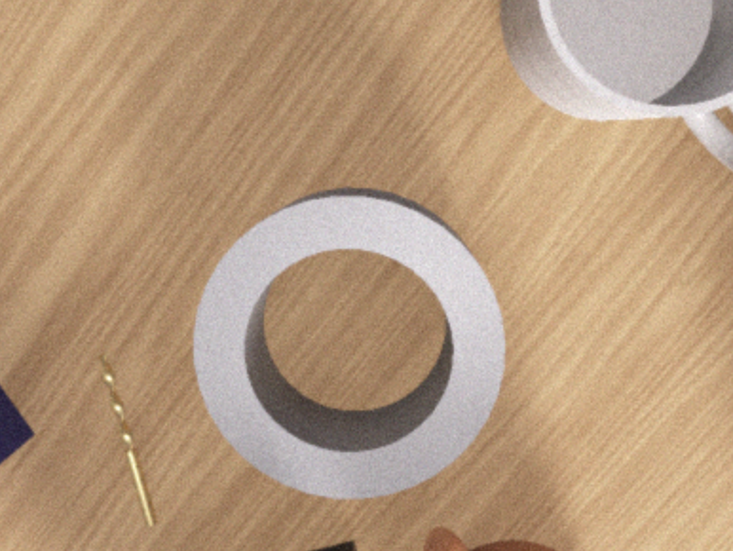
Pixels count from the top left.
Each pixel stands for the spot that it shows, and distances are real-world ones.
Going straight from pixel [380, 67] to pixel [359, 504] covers 18.4cm.
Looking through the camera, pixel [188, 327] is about 36.0cm away.
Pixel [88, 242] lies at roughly 35.6cm from the camera.
